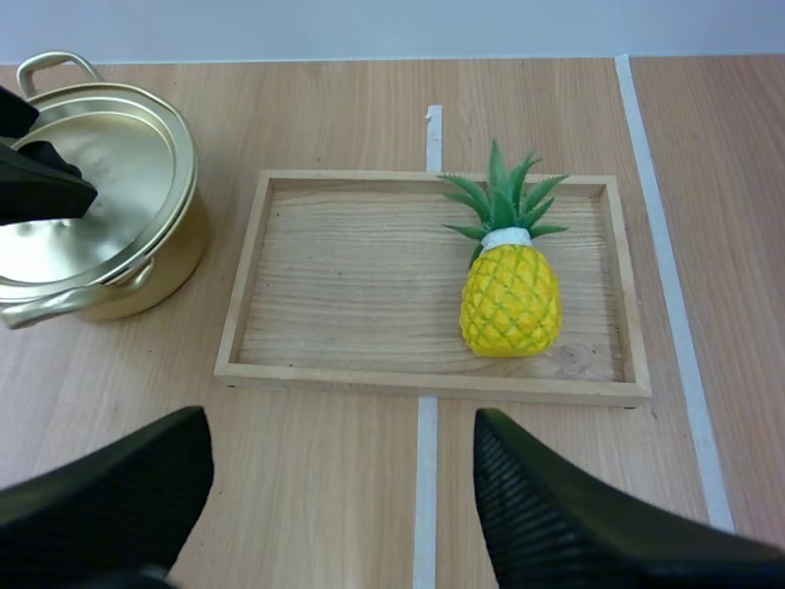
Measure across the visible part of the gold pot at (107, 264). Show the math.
Real size ≈ 16.7 cm
Opposite edges: (103, 81), (103, 318)
Size in the image = 318 − 81 = 237 px
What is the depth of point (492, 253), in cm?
27.6
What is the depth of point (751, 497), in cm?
26.6
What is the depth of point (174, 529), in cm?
9.9
